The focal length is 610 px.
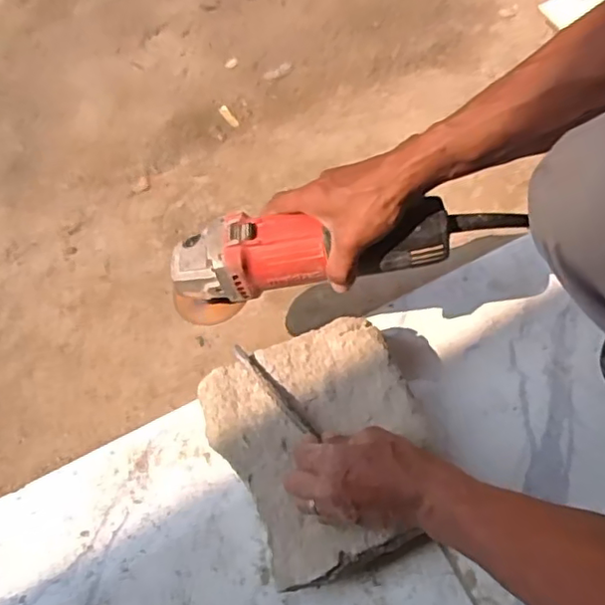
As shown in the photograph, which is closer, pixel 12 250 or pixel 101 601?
pixel 101 601

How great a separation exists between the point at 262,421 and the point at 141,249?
1.488ft

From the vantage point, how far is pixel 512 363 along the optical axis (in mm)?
634

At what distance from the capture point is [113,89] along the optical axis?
120.2 centimetres

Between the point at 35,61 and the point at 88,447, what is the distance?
927mm

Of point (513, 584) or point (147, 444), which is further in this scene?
point (147, 444)

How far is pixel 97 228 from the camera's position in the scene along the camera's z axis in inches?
38.43

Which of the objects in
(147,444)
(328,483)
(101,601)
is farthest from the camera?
(147,444)

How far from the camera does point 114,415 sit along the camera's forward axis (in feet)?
2.202

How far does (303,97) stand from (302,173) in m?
0.274

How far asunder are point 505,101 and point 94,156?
864 mm

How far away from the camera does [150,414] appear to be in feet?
2.133

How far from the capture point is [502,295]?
26.55 inches

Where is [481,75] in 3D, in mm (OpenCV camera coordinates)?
(334, -425, 1130)

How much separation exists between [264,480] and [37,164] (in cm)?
85.8

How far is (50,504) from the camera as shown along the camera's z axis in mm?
610

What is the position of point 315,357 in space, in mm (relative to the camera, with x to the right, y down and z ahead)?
(13, 52, 568)

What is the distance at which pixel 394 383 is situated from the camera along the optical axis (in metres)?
0.554

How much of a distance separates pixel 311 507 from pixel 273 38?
3.335ft

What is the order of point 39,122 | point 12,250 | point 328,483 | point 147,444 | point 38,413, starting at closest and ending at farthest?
point 328,483 < point 147,444 < point 38,413 < point 12,250 < point 39,122

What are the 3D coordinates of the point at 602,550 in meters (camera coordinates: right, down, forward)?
(0.156, 0.129, 0.313)

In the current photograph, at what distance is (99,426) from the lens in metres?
0.665

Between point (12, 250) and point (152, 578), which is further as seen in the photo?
point (12, 250)
